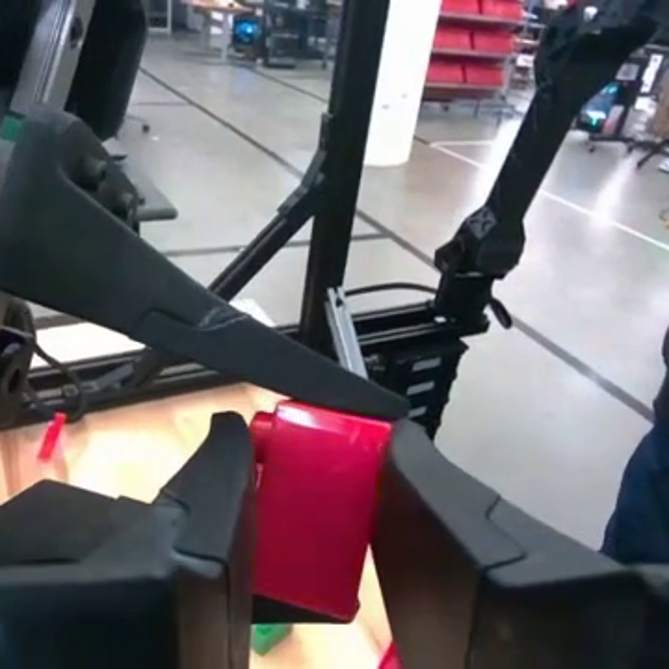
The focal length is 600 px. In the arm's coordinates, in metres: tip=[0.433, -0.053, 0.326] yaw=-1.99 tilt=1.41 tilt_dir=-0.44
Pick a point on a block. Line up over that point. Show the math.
Block: at (311, 506)
Where the gripper would land: (317, 445)
Error right in the picture ~ -0.003 m
Error up in the picture ~ -0.016 m
Picture right, in the arm's axes = (cos(yaw), sin(yaw)) = (cos(-1.99), sin(-1.99)) = (-0.407, -0.913)
Picture up, in the arm's axes = (-sin(yaw), cos(yaw)) = (0.913, -0.407)
Move = error right * picture right + error up * picture up = -0.003 * (-0.407, -0.913) + (-0.016) * (0.913, -0.407) = (-0.013, 0.009) m
Goal = tip + move = (0.433, -0.053) + (-0.013, 0.009) = (0.420, -0.044) m
Length of the move = sqrt((-0.013)**2 + 0.009**2) = 0.016 m
Lined up before the move (within 0.02 m)? 0.016 < 0.02, so yes
